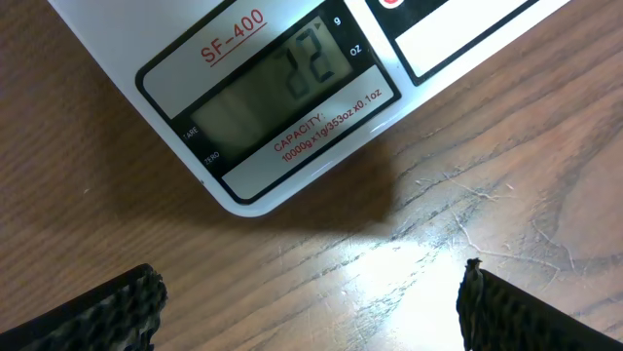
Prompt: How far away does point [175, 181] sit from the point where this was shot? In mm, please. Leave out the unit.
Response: 127

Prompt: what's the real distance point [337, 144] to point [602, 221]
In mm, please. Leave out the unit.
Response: 118

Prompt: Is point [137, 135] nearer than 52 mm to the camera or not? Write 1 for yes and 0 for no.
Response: 0

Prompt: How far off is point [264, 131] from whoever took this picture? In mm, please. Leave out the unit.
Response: 106

